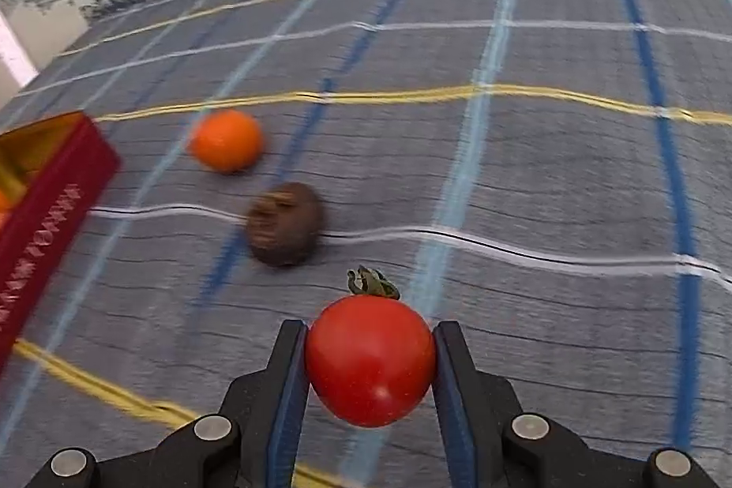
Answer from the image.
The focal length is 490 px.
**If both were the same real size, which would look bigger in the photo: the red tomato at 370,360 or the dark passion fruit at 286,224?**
The red tomato.

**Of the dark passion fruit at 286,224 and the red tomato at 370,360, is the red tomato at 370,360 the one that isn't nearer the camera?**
No.

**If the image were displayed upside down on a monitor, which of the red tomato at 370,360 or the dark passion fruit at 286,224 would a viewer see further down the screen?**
The dark passion fruit.

